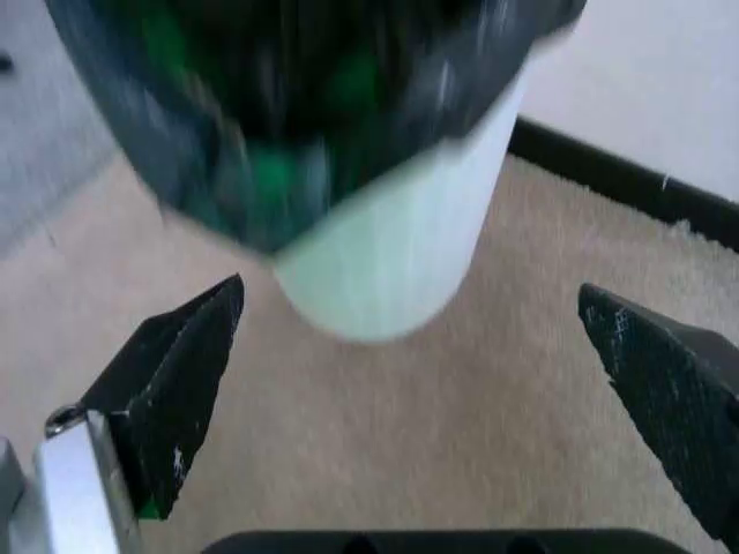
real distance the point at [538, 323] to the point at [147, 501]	18.5 inches
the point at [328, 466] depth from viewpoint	14.7 inches
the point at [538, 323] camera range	18.3 inches
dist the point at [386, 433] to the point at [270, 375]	5.4 inches
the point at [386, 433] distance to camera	15.4 inches
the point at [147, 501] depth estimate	2.8 inches
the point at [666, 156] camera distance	19.6 inches
